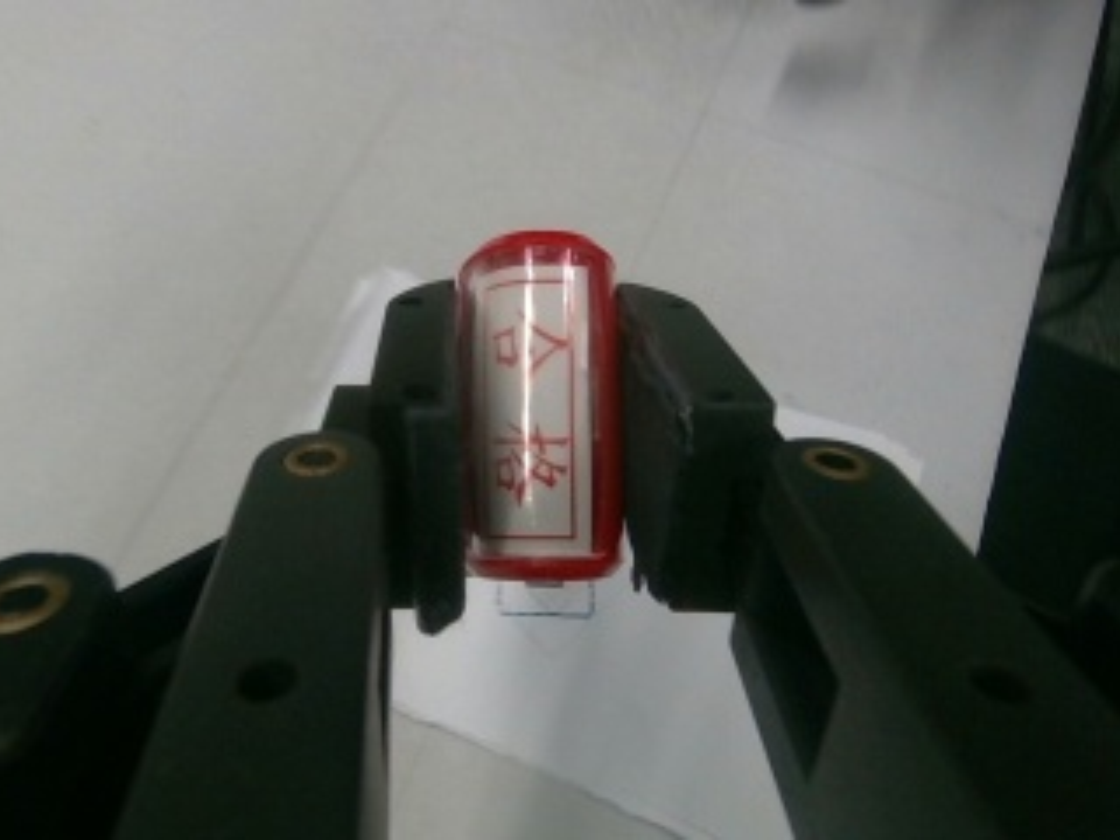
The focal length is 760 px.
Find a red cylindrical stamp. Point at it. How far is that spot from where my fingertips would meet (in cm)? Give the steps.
Where the fingertips would meet: at (516, 387), depth ~ 10.8 cm
Red cylindrical stamp: at (537, 306), depth ~ 10.4 cm
Forward = object depth - fingertip depth = 10.4 - 10.8 = -0.4 cm
Right of the fingertips ~ 0.3 cm
Down from the fingertips ~ -1.1 cm
Straight-line distance = sqrt(forward**2 + right**2 + down**2) = sqrt((-0.4)**2 + 0.3**2 + (-1.1)**2) = 1.2 cm
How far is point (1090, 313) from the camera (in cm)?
89.6
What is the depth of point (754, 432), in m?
0.083
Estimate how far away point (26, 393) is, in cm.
21.4
